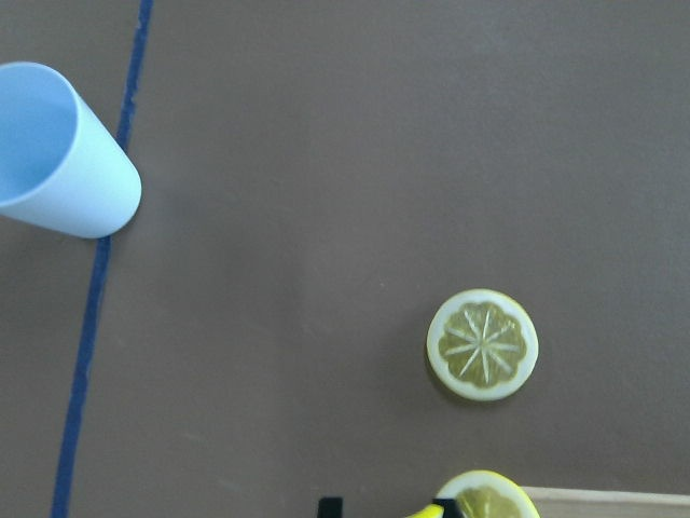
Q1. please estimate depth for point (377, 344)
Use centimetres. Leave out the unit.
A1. 28.1

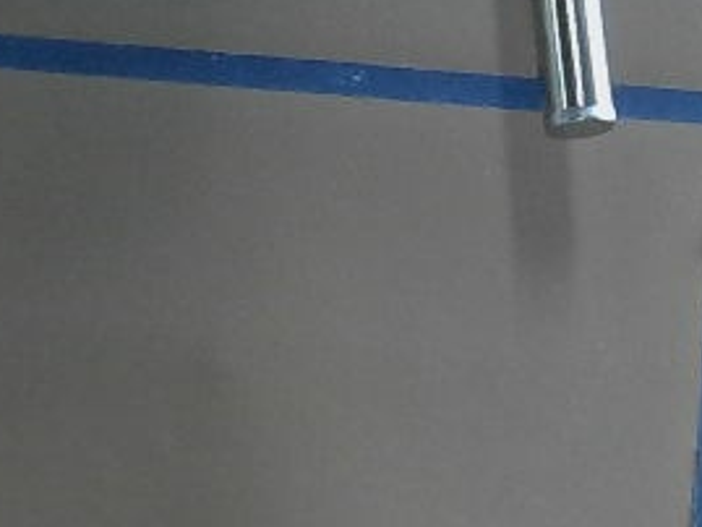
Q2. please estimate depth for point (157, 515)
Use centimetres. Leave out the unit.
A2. 36.8

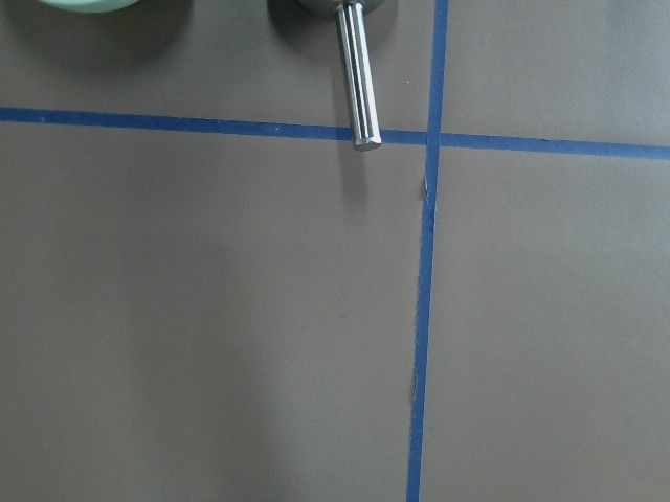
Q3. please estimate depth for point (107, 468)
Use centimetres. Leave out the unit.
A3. 36.3

